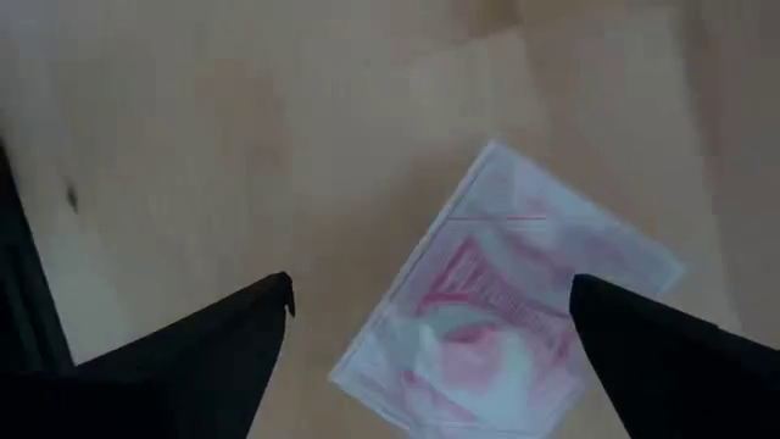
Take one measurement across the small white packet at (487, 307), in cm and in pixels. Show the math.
True size ≈ 7.0 cm
Endpoints: (410, 255), (579, 371)
Apparent size = √((579 − 410)² + (371 − 255)²) = 205 px
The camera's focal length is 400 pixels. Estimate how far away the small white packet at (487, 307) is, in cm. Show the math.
Depth = focal length × true size ÷ apparent size = 400 × 7.0 ÷ 205 = 13.7 cm
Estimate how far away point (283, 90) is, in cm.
13.9
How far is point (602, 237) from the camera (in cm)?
12.9
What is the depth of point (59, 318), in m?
0.16
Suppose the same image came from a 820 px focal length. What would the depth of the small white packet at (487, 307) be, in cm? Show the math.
Depth = focal length × true size ÷ apparent size = 820 × 7.0 ÷ 205 = 28.0 cm
